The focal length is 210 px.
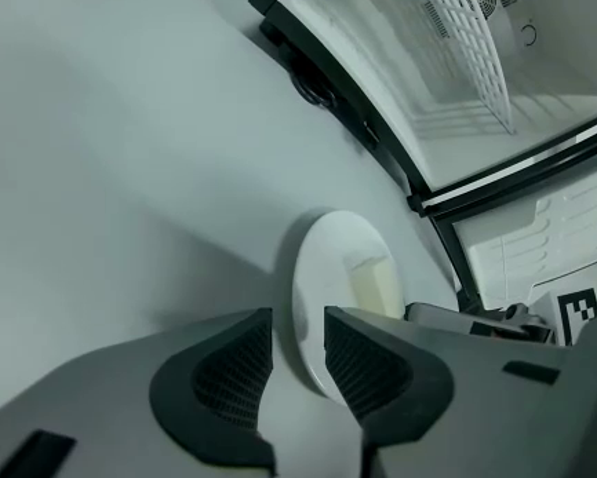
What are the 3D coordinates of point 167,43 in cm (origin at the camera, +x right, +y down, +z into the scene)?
(-10.6, -15.1, 10.5)

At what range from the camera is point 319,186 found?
0.642ft

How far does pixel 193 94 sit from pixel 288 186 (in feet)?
0.34

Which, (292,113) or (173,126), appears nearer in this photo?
(173,126)

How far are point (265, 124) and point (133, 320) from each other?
0.17 m

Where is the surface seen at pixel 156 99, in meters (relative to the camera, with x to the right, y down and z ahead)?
(-0.092, -0.086, 0.100)

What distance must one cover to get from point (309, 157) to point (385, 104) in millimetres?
153

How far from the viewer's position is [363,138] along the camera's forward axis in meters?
0.29

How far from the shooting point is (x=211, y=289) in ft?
0.37

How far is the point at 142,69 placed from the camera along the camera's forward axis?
0.09m

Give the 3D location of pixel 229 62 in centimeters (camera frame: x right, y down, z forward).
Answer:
(-6.5, -16.1, 14.7)

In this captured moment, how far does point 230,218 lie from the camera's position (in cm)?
12.9

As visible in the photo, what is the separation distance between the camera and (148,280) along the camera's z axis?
0.297 feet

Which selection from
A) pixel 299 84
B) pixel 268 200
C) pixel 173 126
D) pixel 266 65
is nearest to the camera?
pixel 173 126

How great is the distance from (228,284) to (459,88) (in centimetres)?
55.5

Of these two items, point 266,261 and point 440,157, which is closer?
point 266,261

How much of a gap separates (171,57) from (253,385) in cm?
22.2

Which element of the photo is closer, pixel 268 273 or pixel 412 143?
pixel 268 273

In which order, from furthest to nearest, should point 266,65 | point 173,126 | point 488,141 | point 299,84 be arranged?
point 488,141 → point 299,84 → point 266,65 → point 173,126

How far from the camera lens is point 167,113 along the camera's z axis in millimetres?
105

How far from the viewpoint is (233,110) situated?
0.14 m

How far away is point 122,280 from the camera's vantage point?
82mm

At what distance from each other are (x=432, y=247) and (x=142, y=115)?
1.652ft
